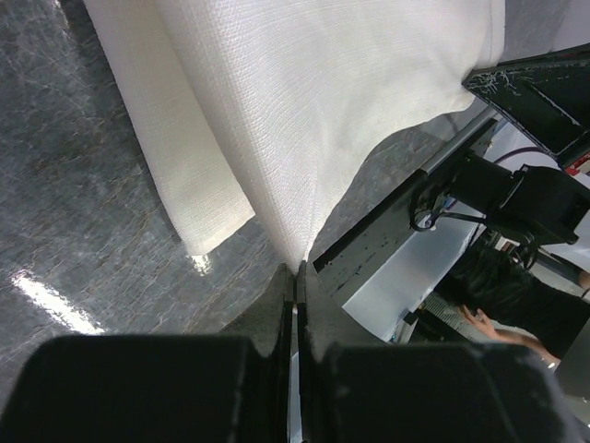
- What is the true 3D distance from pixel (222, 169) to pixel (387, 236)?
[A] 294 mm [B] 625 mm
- [A]
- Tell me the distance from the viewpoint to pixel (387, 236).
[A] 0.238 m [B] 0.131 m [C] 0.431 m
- [C]
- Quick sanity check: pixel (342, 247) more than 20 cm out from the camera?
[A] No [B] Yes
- [B]
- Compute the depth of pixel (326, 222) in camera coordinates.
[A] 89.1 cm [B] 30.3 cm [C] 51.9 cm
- [B]
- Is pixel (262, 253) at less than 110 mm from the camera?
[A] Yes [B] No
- [B]
